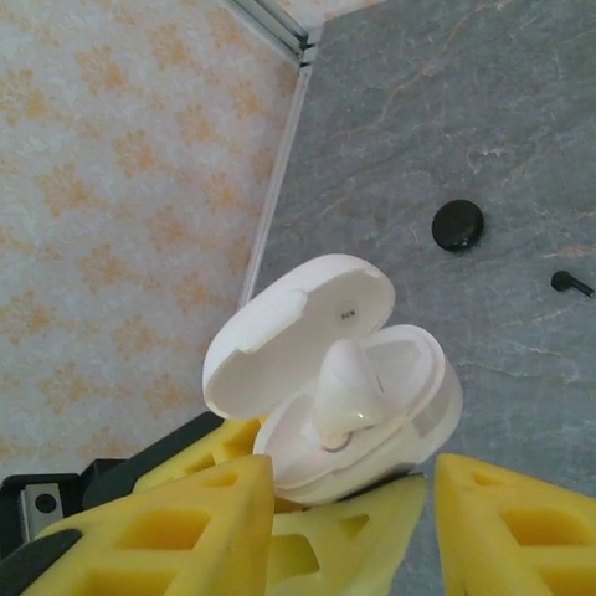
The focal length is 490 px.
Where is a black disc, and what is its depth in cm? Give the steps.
Position in the image: (456, 229)
Edge pixels: (432, 225), (483, 225)
Size in pixels = 483 − 432 = 51 px
True size ≈ 4.7 cm
Distance = focal length × true size ÷ size in pixels = 490 × 4.7 ÷ 51 = 45.2 cm
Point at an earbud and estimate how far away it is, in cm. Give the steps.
Position in the image: (349, 396)
Edge pixels: (323, 361), (359, 429)
Size in pixels = √((359 − 323)² + (429 − 361)²) = 77 px
True size ≈ 1.6 cm
Distance = focal length × true size ÷ size in pixels = 490 × 1.6 ÷ 77 = 10.2 cm
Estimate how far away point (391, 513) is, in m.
0.10
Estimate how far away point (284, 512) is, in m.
0.10
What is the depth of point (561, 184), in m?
0.41
